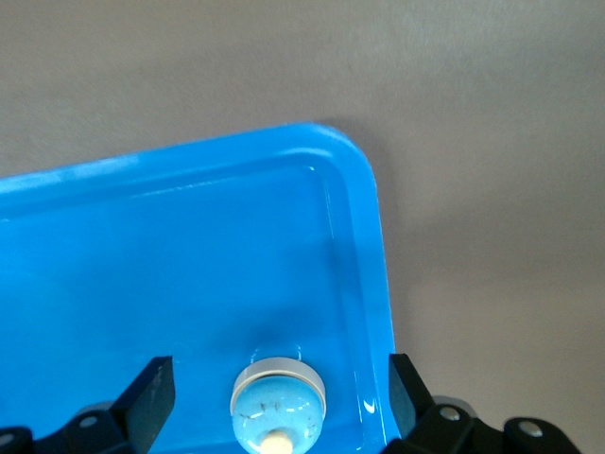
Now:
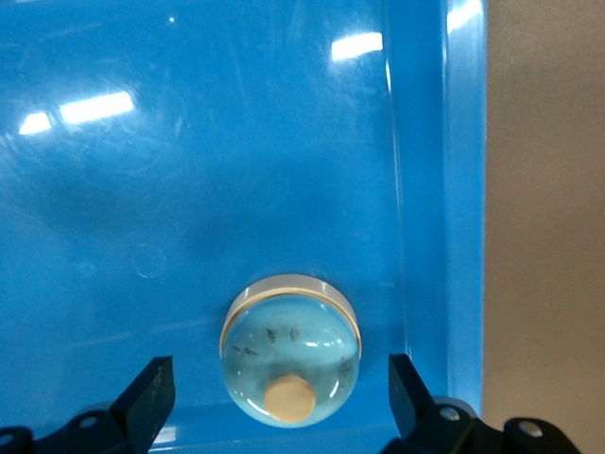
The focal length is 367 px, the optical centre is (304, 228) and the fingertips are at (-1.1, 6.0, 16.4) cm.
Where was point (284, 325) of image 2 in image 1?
[271, 399]
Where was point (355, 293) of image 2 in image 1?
[321, 367]
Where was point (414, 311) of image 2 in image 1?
[361, 379]
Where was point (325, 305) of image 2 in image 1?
[299, 381]
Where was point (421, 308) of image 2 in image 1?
[363, 379]
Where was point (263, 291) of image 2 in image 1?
[256, 373]
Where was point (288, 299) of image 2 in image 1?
[273, 379]
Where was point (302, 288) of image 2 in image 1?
[283, 369]
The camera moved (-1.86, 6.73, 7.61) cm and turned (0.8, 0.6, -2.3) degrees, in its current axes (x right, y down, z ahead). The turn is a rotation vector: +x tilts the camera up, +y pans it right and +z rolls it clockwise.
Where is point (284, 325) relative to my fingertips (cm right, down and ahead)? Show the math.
In image 1: (271, 399)
Lens distortion: small
With the camera's turn undone = (271, 399) rotated by (-0.8, -0.6, 2.3) degrees = (260, 404)
Parallax in y = 404 - 325 = 79 px
Pixels from centre = 404 - 228 = 176 px
Depth = (focal length × move down - pixels from centre × move ahead) / parallax = (367 × 6.73 - 176 × 7.61) / 79 = (2469.91 - 1339.36) / 79 = 1130.55 / 79 = 14.3 cm
Right of the camera = (x - centre x) × depth / focal length = (284 - 304) × 14.3 / 367 = -0.8 cm
Down from the camera = (y - centre y) × depth / focal length = (325 - 228) × 14.3 / 367 = 3.8 cm
Offset = (right, down, depth) - fingertips = (-0.8, 3.8, 14.3) - (-1.1, 6.0, 16.4) = (0.3, -2.2, -2.1) cm
If I closed now, would that point be between the fingertips? no
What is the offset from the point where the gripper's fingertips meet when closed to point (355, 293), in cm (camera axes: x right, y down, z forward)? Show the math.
In image 1: (321, 367)
Lens distortion: small
With the camera's turn undone = (321, 367) rotated by (-0.8, -0.6, 2.3) degrees = (312, 373)
Parallax in y = 373 - 293 = 80 px
Pixels from centre = 373 - 228 = 145 px
Depth = (focal length × move down - pixels from centre × move ahead) / parallax = (367 × 6.73 - 145 × 7.61) / 80 = (2469.91 - 1103.45) / 80 = 1366.46 / 80 = 17.1 cm
Right of the camera = (x - centre x) × depth / focal length = (355 - 304) × 17.1 / 367 = 2.4 cm
Down from the camera = (y - centre y) × depth / focal length = (293 - 228) × 17.1 / 367 = 3.0 cm
Offset = (right, down, depth) - fingertips = (2.4, 3.0, 17.1) - (-1.1, 6.0, 16.4) = (3.5, -3.0, 0.7) cm
If I closed now, would that point be between the fingertips? no
